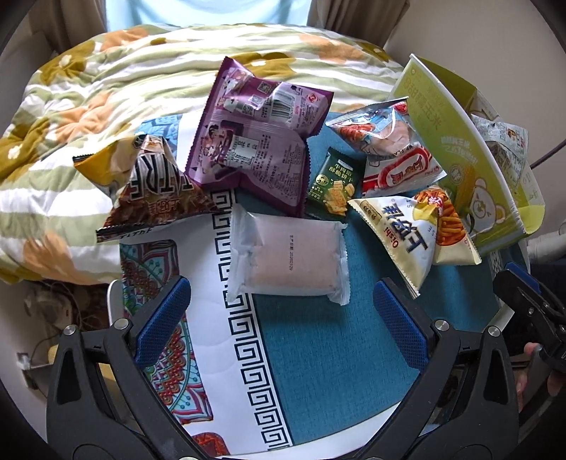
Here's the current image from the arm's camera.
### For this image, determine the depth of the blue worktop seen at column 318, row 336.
17.5 centimeters

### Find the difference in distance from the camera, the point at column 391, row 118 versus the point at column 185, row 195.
3.9 centimeters

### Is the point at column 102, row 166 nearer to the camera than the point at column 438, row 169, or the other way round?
the point at column 102, row 166

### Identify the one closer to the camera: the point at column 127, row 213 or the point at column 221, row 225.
the point at column 127, row 213

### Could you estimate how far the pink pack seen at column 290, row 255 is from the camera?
16.6 centimeters

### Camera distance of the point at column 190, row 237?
19.1 centimeters

